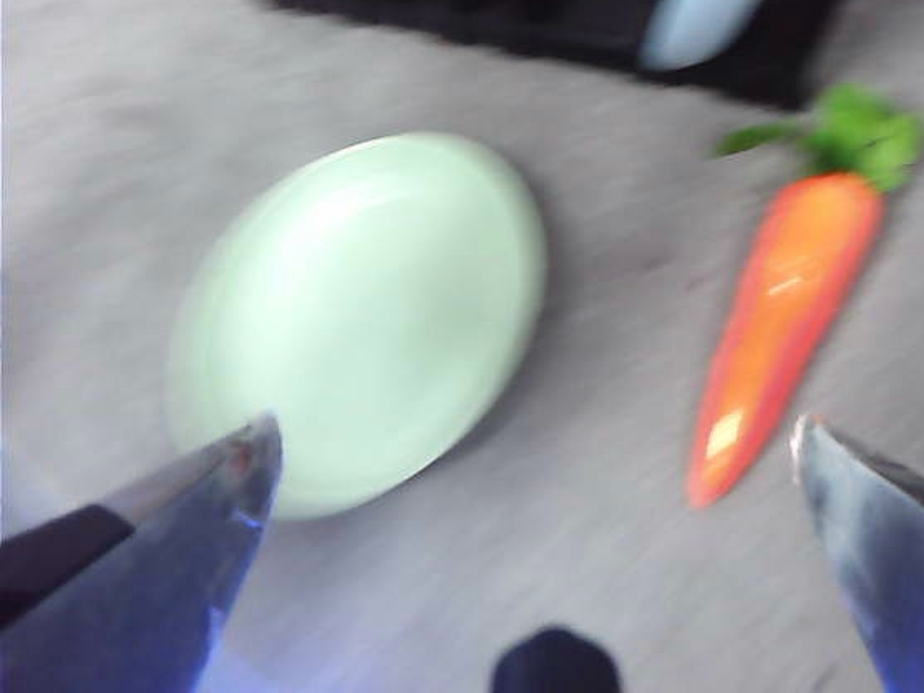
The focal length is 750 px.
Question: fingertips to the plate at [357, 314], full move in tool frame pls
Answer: 10.0 cm to the left / 8.5 cm down / 25.8 cm forward

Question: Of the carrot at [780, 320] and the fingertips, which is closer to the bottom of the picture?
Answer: the fingertips

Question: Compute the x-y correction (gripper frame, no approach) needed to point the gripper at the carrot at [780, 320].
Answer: 9.5 cm to the right / 4.6 cm down

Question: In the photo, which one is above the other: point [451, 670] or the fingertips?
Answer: the fingertips

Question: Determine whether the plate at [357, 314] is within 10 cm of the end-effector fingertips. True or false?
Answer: false

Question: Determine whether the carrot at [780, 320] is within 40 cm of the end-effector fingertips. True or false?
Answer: true

